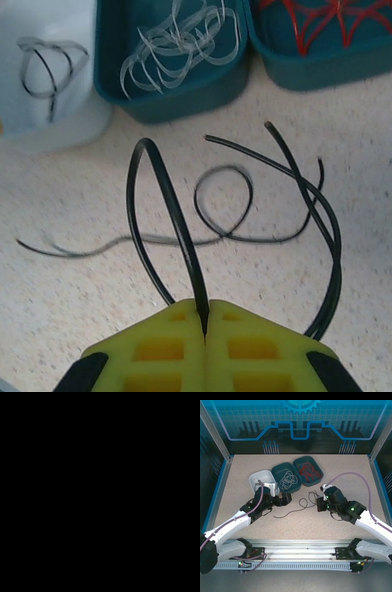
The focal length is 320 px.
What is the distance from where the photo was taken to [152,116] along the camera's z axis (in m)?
0.342

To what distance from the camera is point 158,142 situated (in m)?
0.366

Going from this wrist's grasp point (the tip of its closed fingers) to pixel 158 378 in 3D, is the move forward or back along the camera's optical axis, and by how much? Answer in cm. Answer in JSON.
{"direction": "back", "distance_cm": 3.4}

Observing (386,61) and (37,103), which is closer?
(386,61)

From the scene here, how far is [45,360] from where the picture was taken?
318 mm

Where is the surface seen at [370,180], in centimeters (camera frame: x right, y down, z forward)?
(15.7, -1.4, 28.3)

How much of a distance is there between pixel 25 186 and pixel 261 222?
11.71 inches

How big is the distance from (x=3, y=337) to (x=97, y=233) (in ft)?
0.488

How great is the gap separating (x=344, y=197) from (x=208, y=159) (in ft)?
0.453

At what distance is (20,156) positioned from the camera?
425 mm

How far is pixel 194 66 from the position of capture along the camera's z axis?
15.00 inches

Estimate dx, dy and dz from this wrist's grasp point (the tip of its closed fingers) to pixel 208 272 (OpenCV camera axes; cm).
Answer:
(0.9, 3.6, 20.6)

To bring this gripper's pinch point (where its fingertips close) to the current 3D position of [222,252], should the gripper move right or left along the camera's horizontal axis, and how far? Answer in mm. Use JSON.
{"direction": "right", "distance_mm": 22}

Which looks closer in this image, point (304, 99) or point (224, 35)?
point (304, 99)

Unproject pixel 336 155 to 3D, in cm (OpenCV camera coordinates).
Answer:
(13.3, -3.8, 30.0)

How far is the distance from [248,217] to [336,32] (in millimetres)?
223

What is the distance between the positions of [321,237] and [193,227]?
119 millimetres

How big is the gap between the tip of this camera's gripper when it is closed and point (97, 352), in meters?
0.037

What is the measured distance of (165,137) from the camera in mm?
365

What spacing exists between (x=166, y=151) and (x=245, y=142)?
0.089m

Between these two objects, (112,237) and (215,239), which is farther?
(112,237)

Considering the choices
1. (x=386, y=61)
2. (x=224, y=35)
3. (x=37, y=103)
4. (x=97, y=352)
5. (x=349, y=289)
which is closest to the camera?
(x=97, y=352)

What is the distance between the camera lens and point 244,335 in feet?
0.233

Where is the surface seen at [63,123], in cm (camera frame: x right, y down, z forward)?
(-13.9, -7.6, 33.7)

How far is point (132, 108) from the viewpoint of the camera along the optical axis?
1.050 ft

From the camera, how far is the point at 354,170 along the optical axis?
29.0cm

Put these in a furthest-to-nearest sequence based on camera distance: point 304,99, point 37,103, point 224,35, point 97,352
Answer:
point 37,103
point 224,35
point 304,99
point 97,352
